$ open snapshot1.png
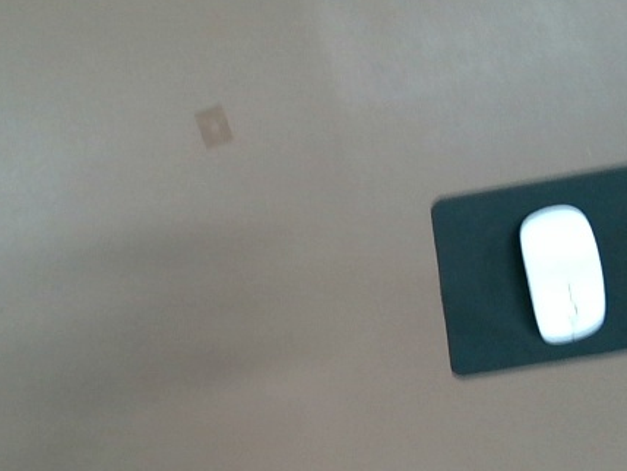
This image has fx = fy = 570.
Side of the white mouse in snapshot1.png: right.
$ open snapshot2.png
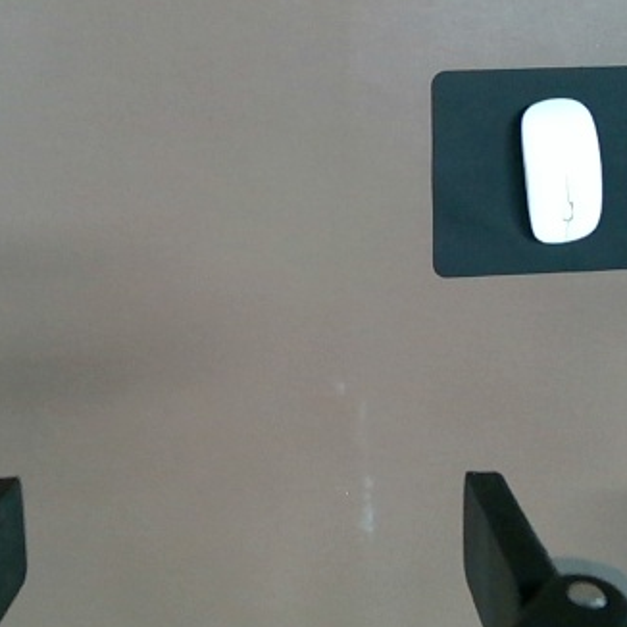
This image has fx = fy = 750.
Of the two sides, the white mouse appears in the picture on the right.
